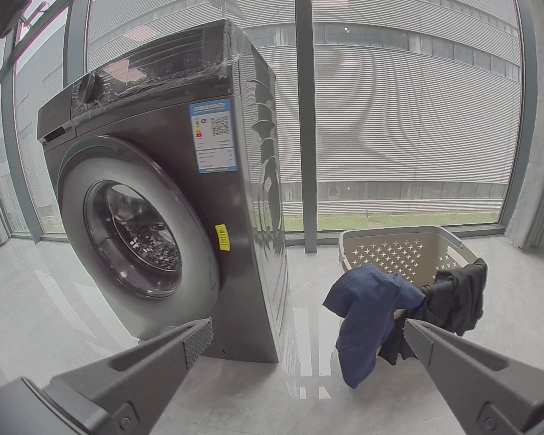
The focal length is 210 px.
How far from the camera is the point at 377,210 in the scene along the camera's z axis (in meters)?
1.130

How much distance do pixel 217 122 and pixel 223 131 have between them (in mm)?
17

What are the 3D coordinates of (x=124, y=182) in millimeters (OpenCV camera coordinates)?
(-276, -64, 349)

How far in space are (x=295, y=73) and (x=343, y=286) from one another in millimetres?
914

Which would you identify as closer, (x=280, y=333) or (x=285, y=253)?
(x=280, y=333)

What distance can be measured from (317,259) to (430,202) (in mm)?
799

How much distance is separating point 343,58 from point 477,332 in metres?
1.330

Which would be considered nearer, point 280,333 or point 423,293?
point 423,293

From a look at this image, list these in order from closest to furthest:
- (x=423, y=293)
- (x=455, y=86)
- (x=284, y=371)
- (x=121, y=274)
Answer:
(x=423, y=293)
(x=121, y=274)
(x=284, y=371)
(x=455, y=86)

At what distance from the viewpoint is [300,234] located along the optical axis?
1209 mm

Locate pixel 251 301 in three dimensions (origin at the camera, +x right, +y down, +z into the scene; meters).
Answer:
(-0.048, 0.185, 0.447)

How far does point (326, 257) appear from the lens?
1077 millimetres

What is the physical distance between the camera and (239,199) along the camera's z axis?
345 millimetres

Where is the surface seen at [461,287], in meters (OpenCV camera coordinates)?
(0.432, 0.166, 0.348)

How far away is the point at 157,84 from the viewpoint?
273 millimetres

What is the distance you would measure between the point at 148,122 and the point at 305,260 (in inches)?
36.81

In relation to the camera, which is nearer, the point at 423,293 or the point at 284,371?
the point at 423,293

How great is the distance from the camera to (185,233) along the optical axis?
13.73 inches

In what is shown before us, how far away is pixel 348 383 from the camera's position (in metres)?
0.423

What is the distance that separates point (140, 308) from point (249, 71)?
2.037ft

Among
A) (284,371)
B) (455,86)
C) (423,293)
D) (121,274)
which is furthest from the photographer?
(455,86)

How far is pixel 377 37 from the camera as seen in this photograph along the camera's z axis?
0.741 meters

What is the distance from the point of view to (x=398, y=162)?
3.261ft
